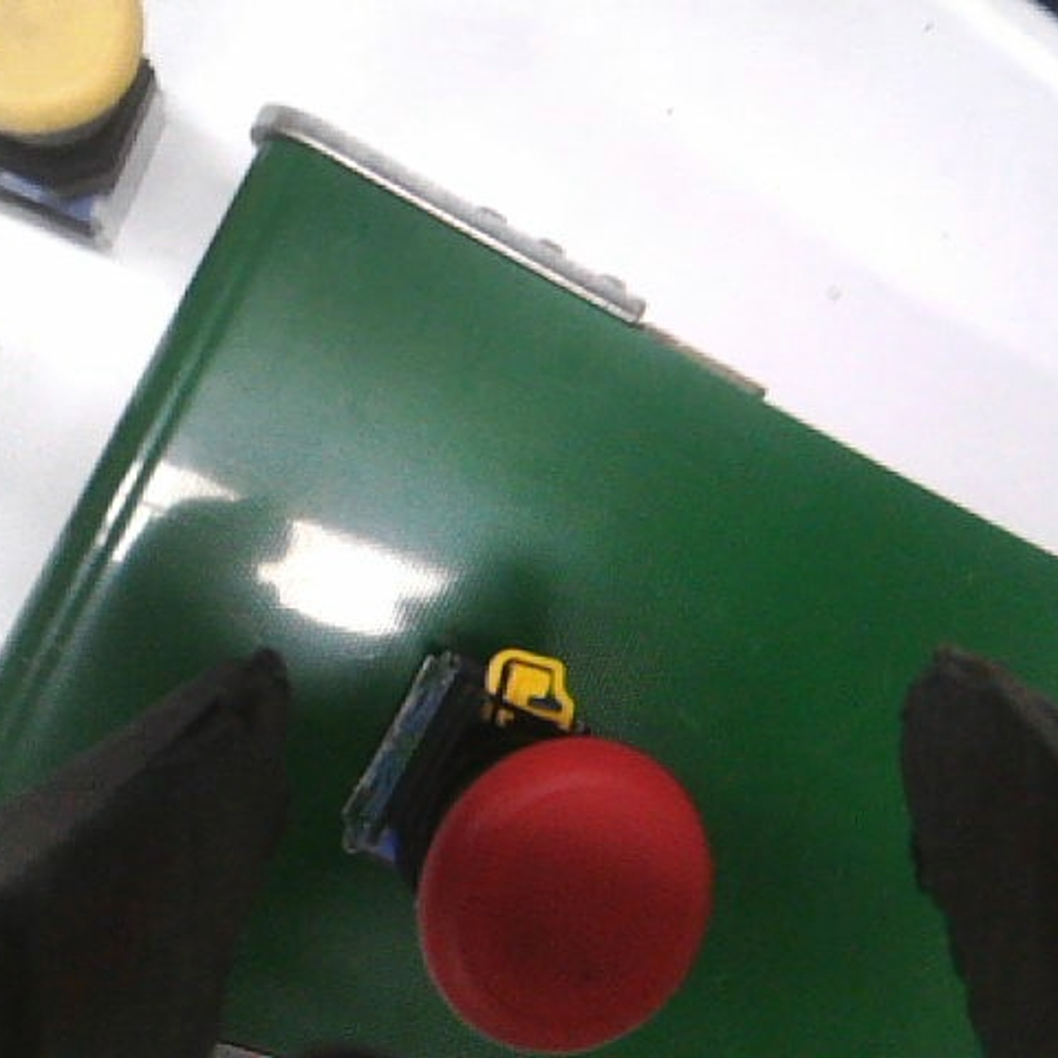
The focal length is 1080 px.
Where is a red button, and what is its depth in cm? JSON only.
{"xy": [567, 871], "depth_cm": 13.3}
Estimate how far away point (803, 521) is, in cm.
23.0
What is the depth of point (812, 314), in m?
0.310
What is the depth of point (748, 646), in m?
0.225
